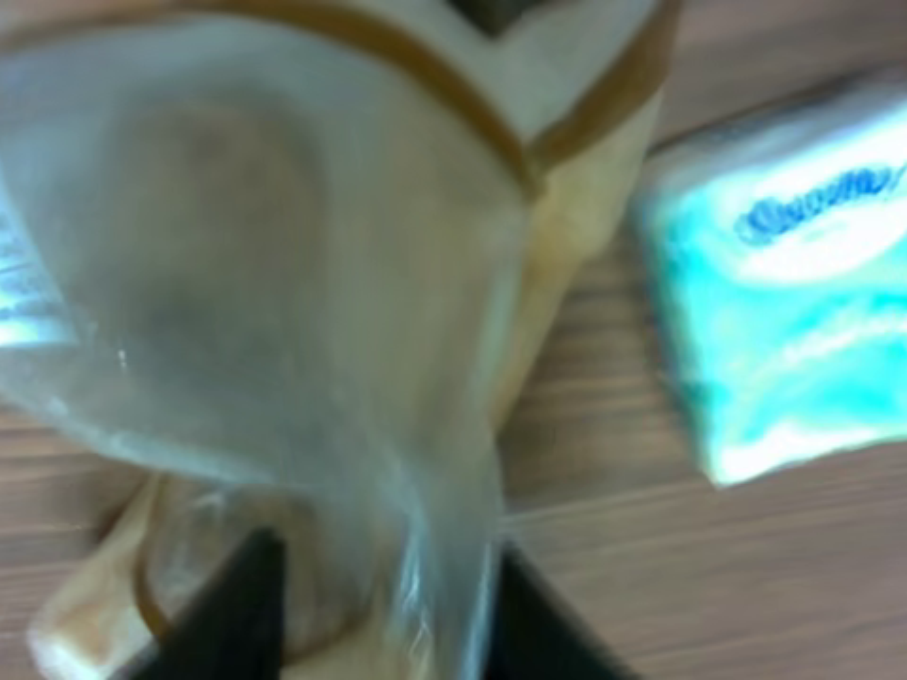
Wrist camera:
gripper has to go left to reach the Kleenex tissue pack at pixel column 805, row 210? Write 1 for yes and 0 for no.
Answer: 0
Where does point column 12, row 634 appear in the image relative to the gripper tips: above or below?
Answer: below
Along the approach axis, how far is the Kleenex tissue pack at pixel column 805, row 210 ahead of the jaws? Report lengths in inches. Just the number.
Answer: 1.5
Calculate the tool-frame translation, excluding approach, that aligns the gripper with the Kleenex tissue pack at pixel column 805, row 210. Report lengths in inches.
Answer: right: 2.9, up: 1.8
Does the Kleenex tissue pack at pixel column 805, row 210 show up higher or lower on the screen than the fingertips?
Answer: higher
